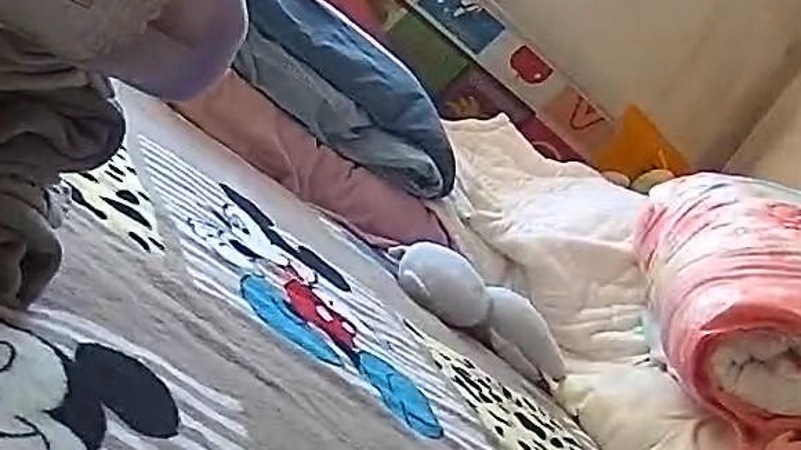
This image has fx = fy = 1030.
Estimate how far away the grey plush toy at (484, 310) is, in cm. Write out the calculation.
Real span: about 25.7 cm
Edges: (395, 250), (563, 363)
Apparent span = sqrt((563 - 395)^2 + (363 - 250)^2) = 202 px
Depth = focal length * real span / apparent span = 1030 * 25.7 / 202 = 131.0 cm
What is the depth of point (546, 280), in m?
1.44
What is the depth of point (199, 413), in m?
0.47
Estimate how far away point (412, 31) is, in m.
1.76
